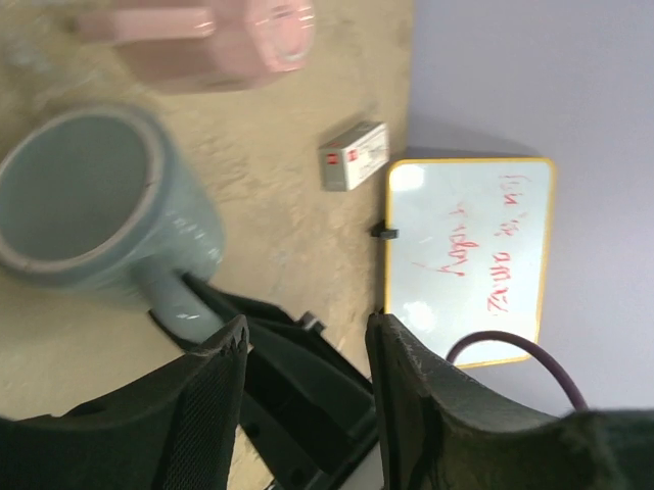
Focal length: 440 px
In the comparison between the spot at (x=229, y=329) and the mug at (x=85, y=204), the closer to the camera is the spot at (x=229, y=329).
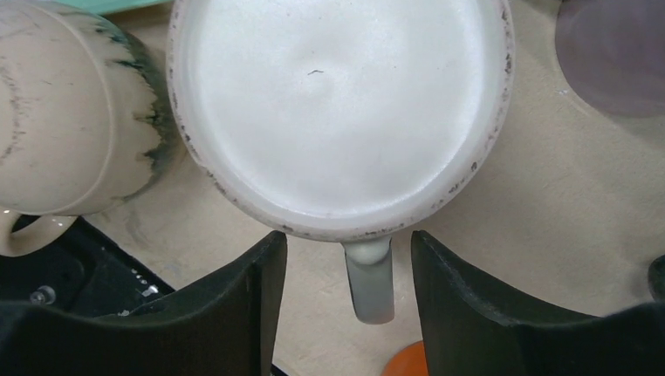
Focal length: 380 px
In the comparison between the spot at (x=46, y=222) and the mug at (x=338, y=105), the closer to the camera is the mug at (x=338, y=105).
